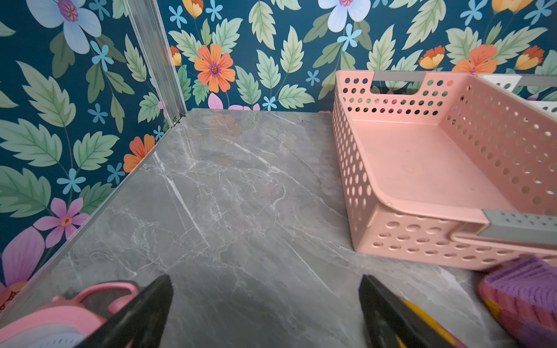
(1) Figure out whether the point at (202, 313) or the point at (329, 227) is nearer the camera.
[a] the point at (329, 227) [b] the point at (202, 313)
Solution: [b]
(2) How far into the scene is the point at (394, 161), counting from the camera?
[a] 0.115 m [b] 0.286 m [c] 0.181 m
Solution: [b]
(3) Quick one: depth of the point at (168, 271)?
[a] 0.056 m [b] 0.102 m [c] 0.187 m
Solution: [c]
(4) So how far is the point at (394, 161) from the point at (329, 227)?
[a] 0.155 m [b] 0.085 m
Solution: [a]
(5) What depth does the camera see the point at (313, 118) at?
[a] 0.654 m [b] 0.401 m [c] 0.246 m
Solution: [b]
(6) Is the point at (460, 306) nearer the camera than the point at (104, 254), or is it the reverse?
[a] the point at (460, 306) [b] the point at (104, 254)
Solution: [a]
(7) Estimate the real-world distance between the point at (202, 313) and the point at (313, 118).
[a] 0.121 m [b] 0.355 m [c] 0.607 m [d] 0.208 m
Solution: [b]
